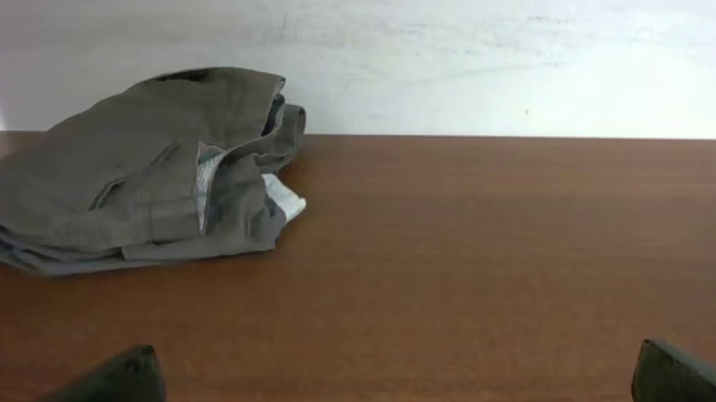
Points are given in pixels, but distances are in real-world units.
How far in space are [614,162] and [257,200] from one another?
1.312ft

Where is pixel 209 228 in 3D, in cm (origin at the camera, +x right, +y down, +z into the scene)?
(-12.1, 2.3, 41.5)

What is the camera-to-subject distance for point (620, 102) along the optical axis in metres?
0.57

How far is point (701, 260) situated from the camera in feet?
1.25

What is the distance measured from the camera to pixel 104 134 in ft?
1.57

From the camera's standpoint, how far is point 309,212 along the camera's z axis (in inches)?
18.66

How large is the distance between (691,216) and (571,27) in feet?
0.82

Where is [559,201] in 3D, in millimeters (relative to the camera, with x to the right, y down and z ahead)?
(202, 1, 472)

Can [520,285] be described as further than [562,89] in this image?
No

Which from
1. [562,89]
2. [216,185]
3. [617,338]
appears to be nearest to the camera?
[617,338]

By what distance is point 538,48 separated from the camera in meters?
0.56

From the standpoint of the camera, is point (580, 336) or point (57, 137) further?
point (57, 137)

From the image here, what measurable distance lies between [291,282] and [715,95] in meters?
0.55

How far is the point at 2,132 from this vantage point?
2.246ft

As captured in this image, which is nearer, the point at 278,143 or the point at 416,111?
the point at 278,143

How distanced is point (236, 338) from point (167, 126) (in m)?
0.24

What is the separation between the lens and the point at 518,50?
560mm

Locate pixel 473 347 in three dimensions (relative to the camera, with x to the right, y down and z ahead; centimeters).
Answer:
(7.7, 9.7, 31.9)

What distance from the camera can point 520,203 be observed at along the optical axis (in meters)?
0.47

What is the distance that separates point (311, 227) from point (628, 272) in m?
0.27

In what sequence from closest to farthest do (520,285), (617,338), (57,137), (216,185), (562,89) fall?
(617,338) → (520,285) → (216,185) → (57,137) → (562,89)

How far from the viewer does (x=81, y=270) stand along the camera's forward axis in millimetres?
407
